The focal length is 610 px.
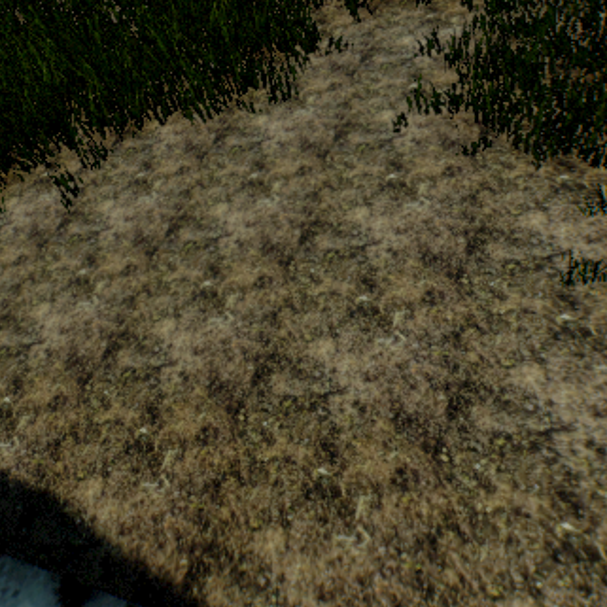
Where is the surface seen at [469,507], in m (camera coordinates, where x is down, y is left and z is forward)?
(0.83, -0.67, 2.78)

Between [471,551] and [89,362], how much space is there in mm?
2281

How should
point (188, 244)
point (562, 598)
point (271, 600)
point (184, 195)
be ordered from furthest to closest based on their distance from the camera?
point (184, 195)
point (188, 244)
point (271, 600)
point (562, 598)

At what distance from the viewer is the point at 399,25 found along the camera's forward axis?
5120mm

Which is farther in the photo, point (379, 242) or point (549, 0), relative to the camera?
point (549, 0)

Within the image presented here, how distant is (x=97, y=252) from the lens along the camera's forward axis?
4226 millimetres

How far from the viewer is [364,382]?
3.21 m

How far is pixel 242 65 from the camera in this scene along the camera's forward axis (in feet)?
17.5

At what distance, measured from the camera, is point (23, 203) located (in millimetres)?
4795

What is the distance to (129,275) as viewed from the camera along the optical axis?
4.02 m

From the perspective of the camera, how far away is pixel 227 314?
3.65 metres

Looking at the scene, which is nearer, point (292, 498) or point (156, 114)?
point (292, 498)

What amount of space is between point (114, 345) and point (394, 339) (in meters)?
1.68

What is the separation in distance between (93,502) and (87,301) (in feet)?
4.49

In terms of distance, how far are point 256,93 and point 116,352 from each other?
2.60 m

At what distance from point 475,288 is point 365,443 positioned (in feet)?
3.43

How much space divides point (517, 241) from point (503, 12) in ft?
8.09

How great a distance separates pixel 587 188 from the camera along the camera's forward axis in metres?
3.65

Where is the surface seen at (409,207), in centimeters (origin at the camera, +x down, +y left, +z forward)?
(-62, -64, 385)

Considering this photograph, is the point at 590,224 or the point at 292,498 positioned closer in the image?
the point at 292,498

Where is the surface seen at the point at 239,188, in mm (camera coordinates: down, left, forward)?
(-850, 479, 4310)

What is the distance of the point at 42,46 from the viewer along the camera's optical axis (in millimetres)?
5651

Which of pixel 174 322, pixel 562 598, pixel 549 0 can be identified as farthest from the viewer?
pixel 549 0
